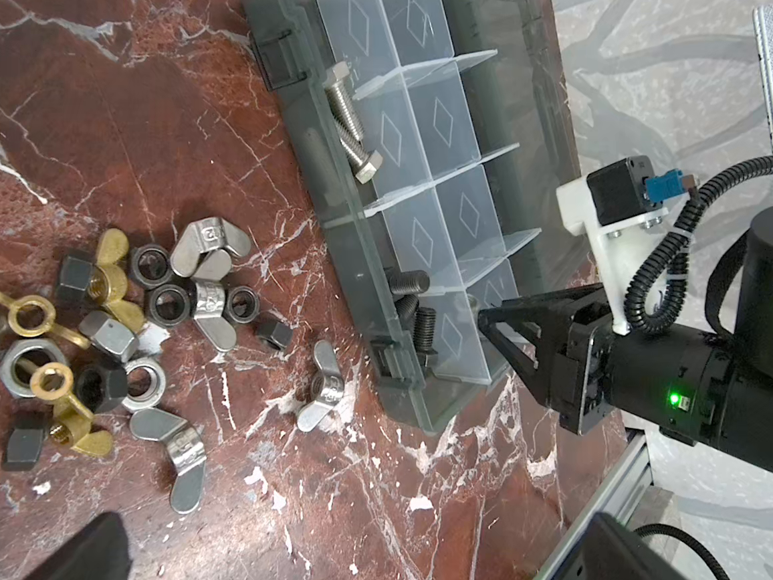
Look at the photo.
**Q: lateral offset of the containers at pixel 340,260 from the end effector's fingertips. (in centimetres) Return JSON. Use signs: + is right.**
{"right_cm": -1.2}

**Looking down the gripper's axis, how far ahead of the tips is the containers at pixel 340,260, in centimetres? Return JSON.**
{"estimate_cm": 21.9}

